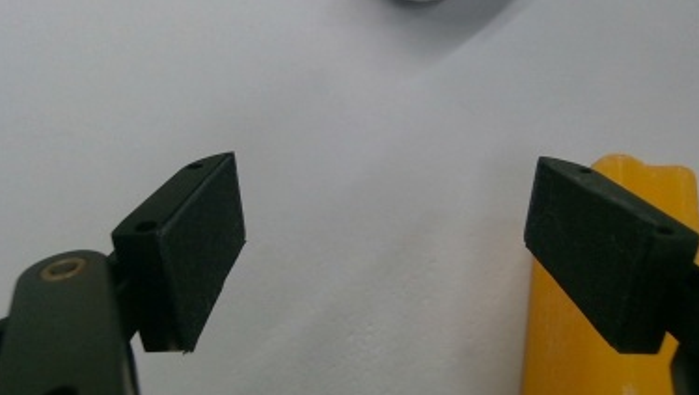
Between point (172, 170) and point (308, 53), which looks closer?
point (172, 170)

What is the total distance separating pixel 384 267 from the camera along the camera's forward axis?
189mm

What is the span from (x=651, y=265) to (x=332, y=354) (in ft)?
0.432

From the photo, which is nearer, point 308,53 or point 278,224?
point 278,224

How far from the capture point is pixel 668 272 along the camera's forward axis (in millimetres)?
70

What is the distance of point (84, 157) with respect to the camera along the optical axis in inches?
8.52

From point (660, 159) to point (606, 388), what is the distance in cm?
15.4

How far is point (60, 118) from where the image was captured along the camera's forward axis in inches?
8.95

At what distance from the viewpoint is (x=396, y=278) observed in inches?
7.34

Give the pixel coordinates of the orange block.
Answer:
[595, 338]

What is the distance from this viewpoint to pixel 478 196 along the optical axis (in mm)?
202

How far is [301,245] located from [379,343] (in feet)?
0.188

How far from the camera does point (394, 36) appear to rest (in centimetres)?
24.5

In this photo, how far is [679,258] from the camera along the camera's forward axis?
6.9 centimetres

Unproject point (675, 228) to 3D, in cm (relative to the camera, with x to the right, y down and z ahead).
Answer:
(5.8, 0.5, 7.0)

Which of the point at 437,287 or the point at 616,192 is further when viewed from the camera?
the point at 437,287

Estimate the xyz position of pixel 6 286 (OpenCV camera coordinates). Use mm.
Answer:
(-158, 41, 189)

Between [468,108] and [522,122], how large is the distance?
30 millimetres
